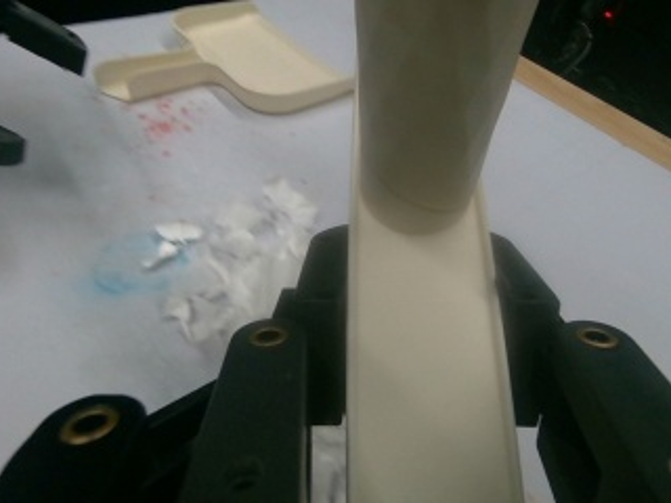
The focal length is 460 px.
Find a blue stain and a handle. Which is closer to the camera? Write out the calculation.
Blue stain: at (122, 277), depth ≈ 24.3 cm
Handle: at (135, 78), depth ≈ 33.8 cm
Comparison: 24.3 < 33.8
Closer to the camera: blue stain
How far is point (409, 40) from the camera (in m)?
0.066
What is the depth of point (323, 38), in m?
0.461
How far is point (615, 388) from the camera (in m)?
0.061
